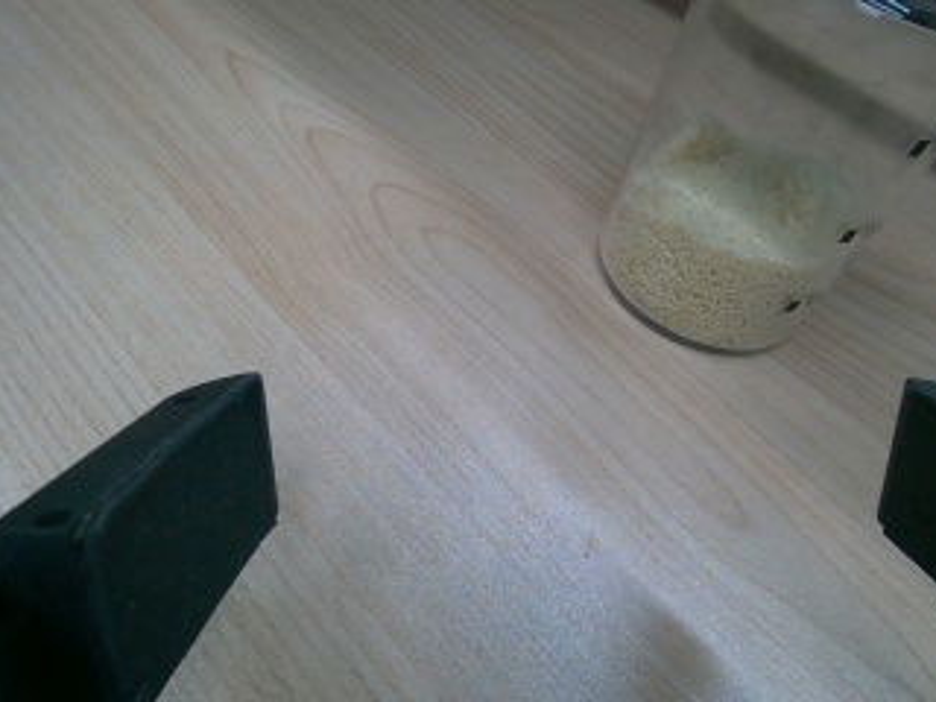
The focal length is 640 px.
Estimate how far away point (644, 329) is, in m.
0.160
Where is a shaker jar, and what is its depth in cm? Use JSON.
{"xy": [814, 95], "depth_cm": 11.5}
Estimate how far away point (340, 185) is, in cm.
17.0
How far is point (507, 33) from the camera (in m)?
0.250
